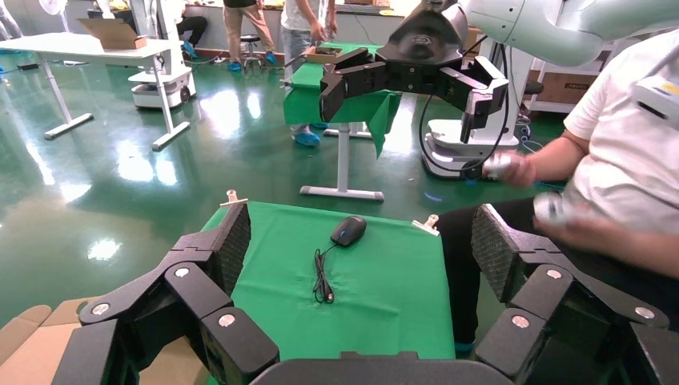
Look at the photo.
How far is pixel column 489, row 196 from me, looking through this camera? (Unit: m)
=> 2.16 metres, roughly.
